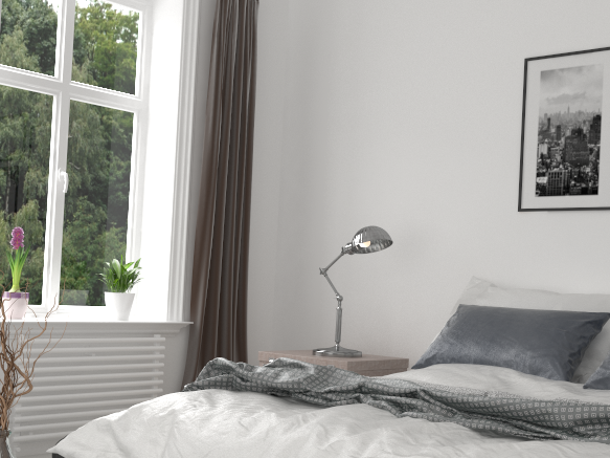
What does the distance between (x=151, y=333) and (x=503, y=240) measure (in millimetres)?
2042

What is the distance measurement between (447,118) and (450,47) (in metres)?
0.40

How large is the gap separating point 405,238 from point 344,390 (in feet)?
7.54

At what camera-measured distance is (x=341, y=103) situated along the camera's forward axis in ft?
18.9

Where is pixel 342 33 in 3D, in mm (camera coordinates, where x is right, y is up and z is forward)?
(237, 1212, 5808)

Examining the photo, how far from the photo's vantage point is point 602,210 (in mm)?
4500

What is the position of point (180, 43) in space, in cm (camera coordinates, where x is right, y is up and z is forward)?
(-72, 108, 556)

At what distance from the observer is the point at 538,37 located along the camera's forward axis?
4841 millimetres

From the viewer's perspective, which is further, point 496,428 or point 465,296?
point 465,296

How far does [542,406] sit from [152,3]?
4.02m

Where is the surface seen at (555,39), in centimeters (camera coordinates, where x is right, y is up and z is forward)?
(130, 98, 477)

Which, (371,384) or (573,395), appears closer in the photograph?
(371,384)

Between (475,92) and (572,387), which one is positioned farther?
(475,92)

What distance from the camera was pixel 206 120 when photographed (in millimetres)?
5532

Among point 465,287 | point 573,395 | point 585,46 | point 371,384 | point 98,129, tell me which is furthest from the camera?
point 98,129

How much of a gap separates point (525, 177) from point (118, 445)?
2.63 metres

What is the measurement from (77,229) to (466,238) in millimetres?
2209

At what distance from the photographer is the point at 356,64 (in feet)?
18.7

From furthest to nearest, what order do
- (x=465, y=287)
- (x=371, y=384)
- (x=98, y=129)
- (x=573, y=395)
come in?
1. (x=98, y=129)
2. (x=465, y=287)
3. (x=573, y=395)
4. (x=371, y=384)

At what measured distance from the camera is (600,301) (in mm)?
4264

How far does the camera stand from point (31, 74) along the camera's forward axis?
5.19 meters

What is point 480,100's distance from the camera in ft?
16.6

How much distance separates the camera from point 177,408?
123 inches
